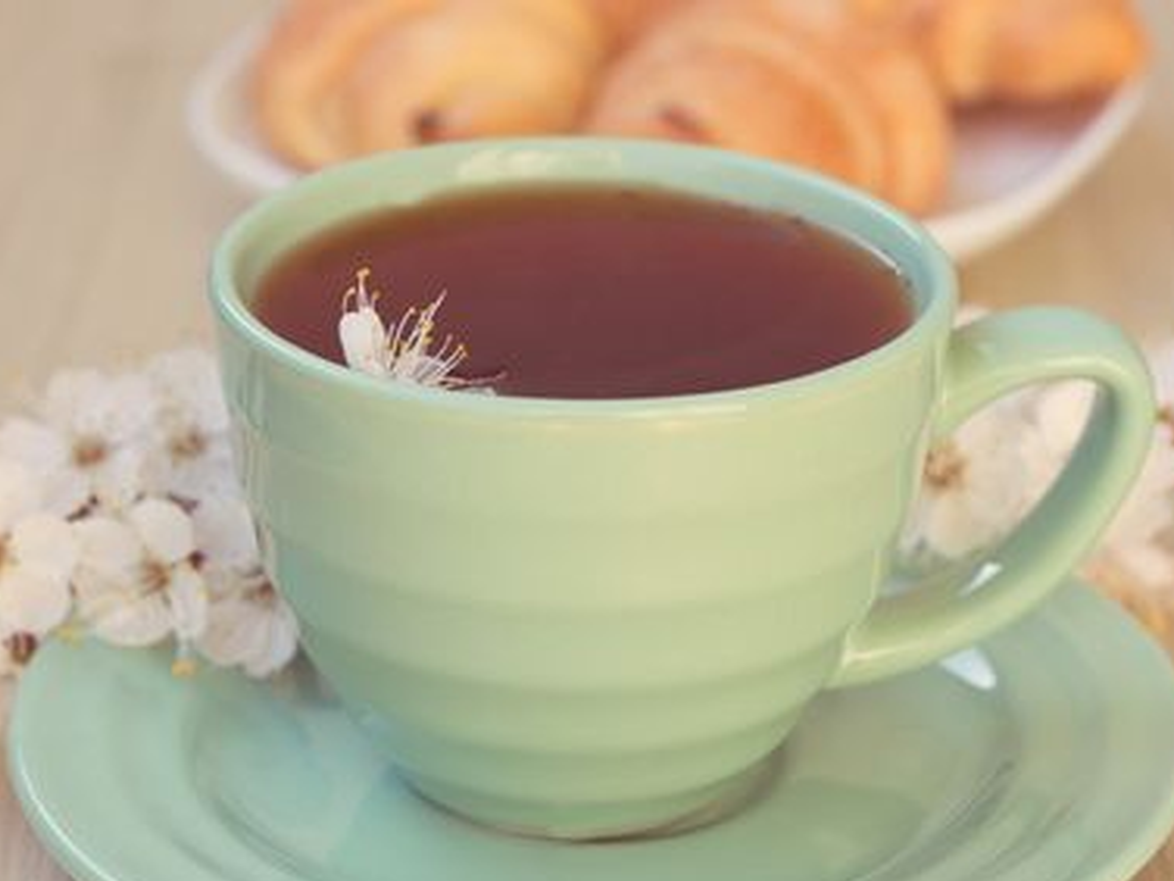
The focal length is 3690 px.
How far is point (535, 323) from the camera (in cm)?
46.8
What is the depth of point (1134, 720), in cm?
48.2
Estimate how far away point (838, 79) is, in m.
0.713
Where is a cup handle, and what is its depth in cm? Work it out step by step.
Pixel: (1053, 517)
Opposite edges: (869, 682), (1106, 323)
Apparent size = √((1106 - 869)² + (682 - 323)²) = 430 px
Real size ≈ 5.6 cm
Depth = focal length × real size / apparent size = 3690 × 5.6 / 430 = 48.1 cm
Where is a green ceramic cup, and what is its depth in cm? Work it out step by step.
Pixel: (635, 517)
Opposite edges: (279, 535), (1131, 479)
Apparent size = √((1131 - 279)² + (535 - 479)²) = 854 px
Real size ≈ 10.5 cm
Depth = focal length × real size / apparent size = 3690 × 10.5 / 854 = 45.4 cm
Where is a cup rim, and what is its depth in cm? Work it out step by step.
Pixel: (591, 407)
Opposite edges: (210, 288), (953, 276)
Apparent size = √((953 - 210)² + (288 - 276)²) = 743 px
Real size ≈ 9.3 cm
Depth = focal length × real size / apparent size = 3690 × 9.3 / 743 = 46.2 cm
